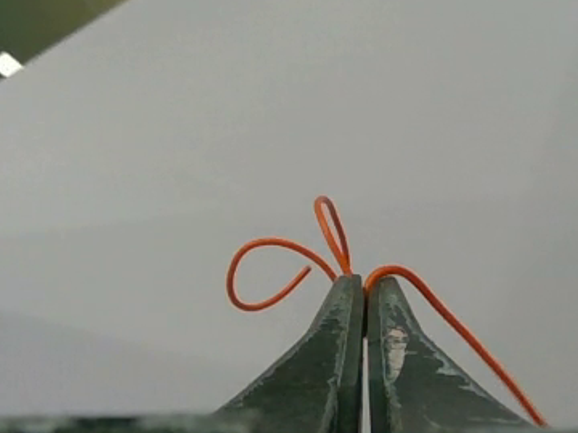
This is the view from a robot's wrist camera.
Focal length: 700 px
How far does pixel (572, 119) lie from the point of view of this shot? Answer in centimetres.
75.1 cm
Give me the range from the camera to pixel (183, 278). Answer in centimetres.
74.4 cm
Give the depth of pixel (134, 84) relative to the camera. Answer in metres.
0.747 m
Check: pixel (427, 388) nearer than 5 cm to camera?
No
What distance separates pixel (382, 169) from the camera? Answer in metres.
0.747 m
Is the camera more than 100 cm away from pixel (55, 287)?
No
